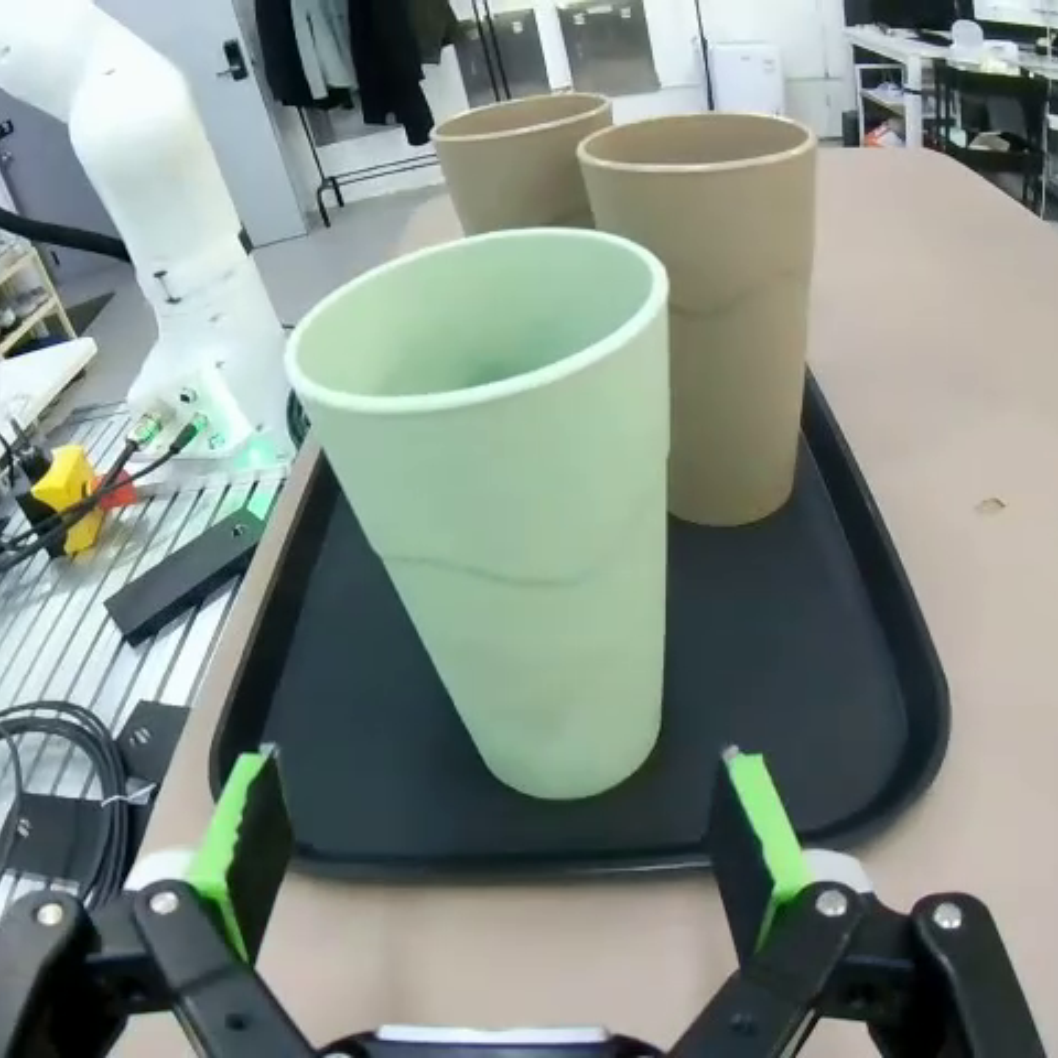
If the image is given a quarter turn clockwise, would the tan cup at pixel column 710, row 192 end up above or below the mint cup at pixel column 441, row 439? below
If this camera image were flipped horizontally twice, which side of the tan cup at pixel column 710, row 192 would the mint cup at pixel column 441, row 439 be on: left or right? left
Which of the mint cup at pixel column 441, row 439 or the tan cup at pixel column 710, row 192 would a ball rolled straight from the camera at constant speed take longer to hit, if aimed at each in turn? the tan cup
Assuming the tan cup at pixel column 710, row 192 and the mint cup at pixel column 441, row 439 were identical in real size, which would cover more pixels, the mint cup at pixel column 441, row 439 or the tan cup at pixel column 710, row 192? the mint cup
